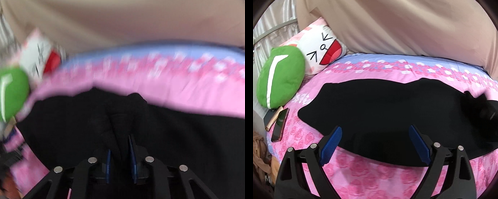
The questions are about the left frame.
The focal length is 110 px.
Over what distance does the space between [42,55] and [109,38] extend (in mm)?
449

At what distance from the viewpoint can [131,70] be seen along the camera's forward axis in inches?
13.07

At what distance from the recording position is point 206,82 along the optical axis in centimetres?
20.6

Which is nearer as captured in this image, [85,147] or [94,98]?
[85,147]

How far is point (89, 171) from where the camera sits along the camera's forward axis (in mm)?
62

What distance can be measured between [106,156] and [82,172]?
2.9 cm

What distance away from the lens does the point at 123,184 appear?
0.112 metres

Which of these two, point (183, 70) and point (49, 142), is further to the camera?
point (183, 70)

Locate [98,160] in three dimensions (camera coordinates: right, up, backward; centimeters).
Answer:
(-1.9, -4.6, -7.6)

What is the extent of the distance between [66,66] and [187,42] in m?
0.673

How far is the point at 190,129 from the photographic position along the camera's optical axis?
0.142 meters

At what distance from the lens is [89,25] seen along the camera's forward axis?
0.365m

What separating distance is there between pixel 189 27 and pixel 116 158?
0.388 meters

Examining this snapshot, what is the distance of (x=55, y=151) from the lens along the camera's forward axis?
187mm

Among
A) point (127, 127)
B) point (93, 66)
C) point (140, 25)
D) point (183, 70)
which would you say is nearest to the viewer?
point (127, 127)

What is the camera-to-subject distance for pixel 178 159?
11.9 centimetres

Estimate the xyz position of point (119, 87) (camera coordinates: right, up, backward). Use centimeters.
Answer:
(-0.9, 3.0, -28.7)

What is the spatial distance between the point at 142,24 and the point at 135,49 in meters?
0.148

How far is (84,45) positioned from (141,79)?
0.392 meters

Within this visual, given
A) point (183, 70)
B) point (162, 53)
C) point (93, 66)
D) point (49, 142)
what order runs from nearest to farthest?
point (49, 142) < point (183, 70) < point (162, 53) < point (93, 66)

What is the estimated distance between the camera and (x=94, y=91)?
0.924 ft

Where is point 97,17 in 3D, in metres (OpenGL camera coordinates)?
(-0.082, 0.292, -0.311)

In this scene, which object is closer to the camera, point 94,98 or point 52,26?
point 94,98
